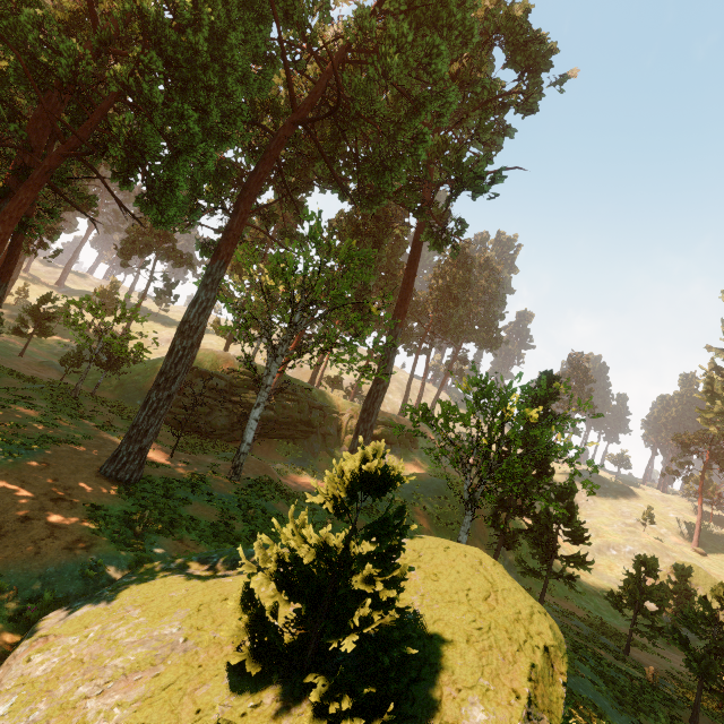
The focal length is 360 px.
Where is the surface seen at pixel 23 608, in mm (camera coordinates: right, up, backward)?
(-7604, -5522, -8125)

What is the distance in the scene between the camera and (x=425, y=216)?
77.8ft

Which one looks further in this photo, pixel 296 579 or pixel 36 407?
pixel 36 407

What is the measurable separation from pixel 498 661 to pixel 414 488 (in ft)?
88.4

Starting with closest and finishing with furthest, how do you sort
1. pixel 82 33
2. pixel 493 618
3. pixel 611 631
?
1. pixel 493 618
2. pixel 82 33
3. pixel 611 631

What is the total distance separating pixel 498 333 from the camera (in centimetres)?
6619

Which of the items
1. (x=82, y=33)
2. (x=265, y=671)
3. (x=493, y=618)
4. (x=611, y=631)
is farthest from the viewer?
(x=611, y=631)

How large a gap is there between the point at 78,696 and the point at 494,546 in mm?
32636

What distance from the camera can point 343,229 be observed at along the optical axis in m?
35.7

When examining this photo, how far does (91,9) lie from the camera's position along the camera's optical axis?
14.9 meters

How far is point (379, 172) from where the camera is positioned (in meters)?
20.3

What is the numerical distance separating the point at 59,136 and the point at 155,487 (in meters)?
14.0

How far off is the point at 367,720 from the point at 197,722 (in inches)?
91.3

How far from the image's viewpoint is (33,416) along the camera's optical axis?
1783 cm

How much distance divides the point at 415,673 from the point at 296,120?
23.1 metres

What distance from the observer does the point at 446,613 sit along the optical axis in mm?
6688

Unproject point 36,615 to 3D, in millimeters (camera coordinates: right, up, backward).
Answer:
(-7188, -5613, -8000)

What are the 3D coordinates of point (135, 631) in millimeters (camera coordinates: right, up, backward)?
(-4090, -4865, -6527)

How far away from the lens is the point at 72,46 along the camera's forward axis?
12156 millimetres

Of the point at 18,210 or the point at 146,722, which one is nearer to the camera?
the point at 146,722

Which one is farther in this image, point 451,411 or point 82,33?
point 82,33

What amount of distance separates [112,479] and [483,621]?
15.3 meters

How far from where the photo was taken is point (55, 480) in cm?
1332
